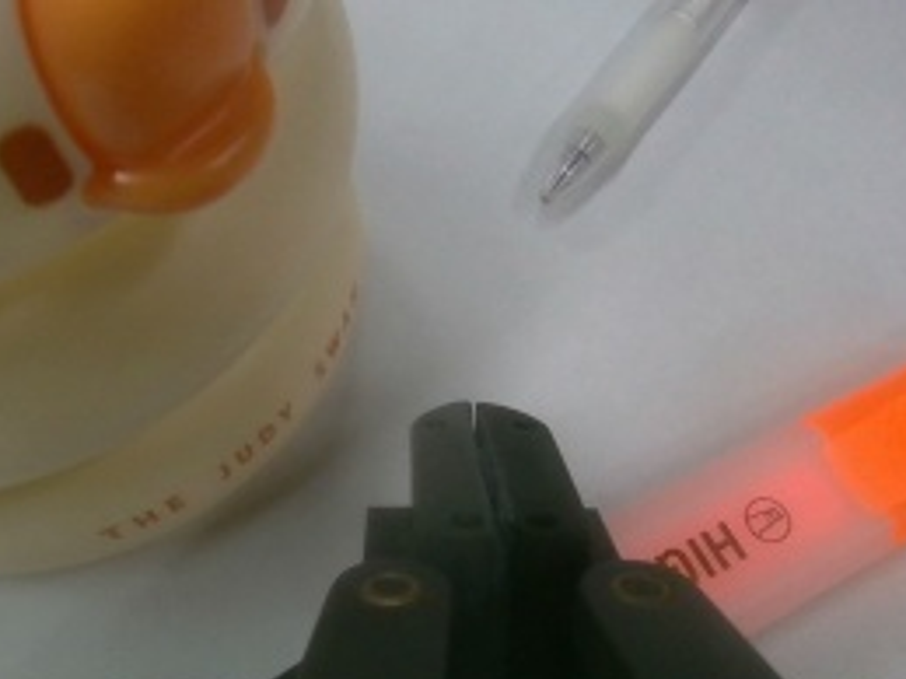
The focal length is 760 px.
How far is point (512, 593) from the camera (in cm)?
7.8
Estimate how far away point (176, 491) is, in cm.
10.3
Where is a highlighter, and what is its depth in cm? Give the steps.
Pixel: (813, 498)
Opposite edges: (808, 413), (880, 557)
Size in the image = sqrt((880 - 808)^2 + (557 - 413)^2) = 161 px
Physical size ≈ 2.5 cm
Distance = focal length * physical size / size in the image = 760 * 2.5 / 161 = 11.8 cm
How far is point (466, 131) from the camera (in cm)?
16.1
